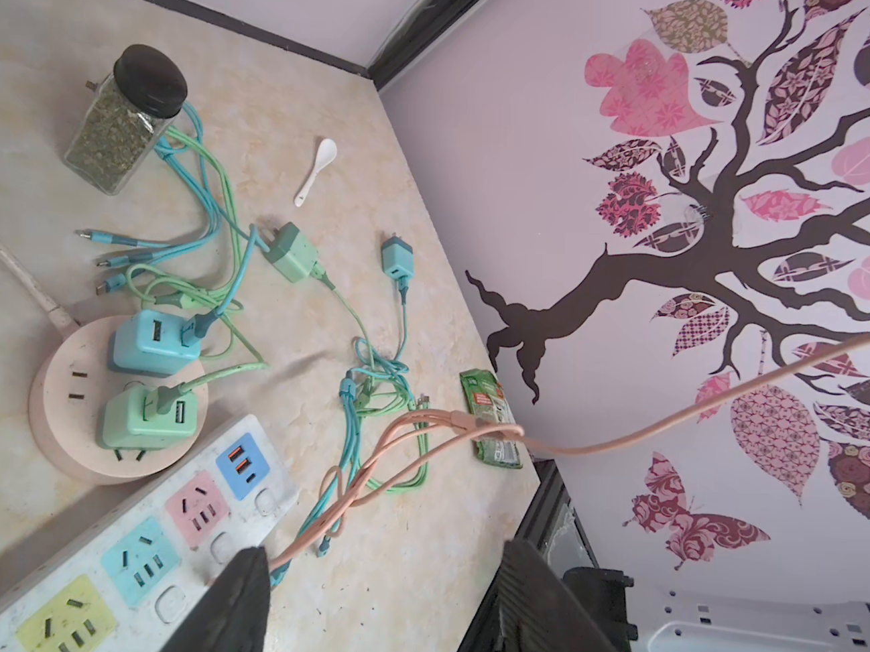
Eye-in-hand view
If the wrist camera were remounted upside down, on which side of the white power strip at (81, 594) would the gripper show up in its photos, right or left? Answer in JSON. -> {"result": "left"}
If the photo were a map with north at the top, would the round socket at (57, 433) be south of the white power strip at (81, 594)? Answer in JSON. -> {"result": "no"}
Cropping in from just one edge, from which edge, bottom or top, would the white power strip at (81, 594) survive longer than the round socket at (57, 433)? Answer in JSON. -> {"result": "top"}
